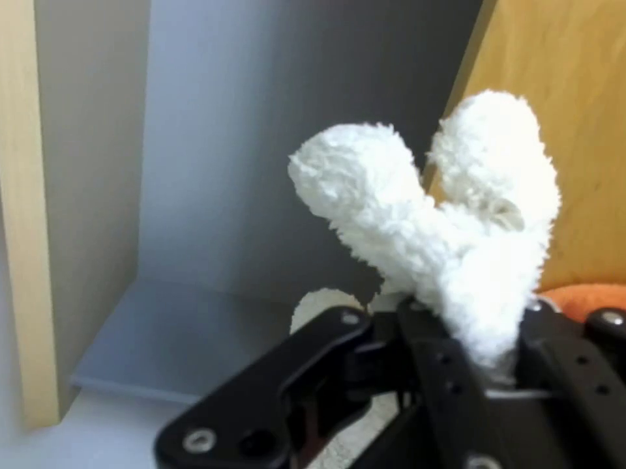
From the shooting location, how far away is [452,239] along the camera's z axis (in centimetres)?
12.0

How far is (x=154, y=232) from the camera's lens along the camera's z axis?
1.794 ft

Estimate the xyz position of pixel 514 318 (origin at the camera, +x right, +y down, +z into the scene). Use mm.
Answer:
(51, 21, 116)

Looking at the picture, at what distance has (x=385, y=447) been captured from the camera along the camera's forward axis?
8.3 cm

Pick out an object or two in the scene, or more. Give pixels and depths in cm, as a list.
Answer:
- toy (490,188): 12.1 cm

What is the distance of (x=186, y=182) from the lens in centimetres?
51.7

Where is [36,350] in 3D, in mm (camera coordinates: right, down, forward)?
(-216, 91, 397)

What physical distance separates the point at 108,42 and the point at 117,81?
0.118 ft

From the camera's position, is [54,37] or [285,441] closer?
[285,441]

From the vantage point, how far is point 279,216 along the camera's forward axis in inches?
21.05

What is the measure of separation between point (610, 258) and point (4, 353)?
54.8cm

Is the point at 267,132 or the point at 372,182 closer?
the point at 372,182

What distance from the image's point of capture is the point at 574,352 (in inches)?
3.75

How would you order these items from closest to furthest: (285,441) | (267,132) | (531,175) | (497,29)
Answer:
(285,441)
(531,175)
(497,29)
(267,132)

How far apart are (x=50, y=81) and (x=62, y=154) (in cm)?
5.4

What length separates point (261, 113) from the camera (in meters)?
0.478

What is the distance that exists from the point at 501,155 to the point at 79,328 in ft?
1.372

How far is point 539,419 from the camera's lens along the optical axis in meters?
0.086
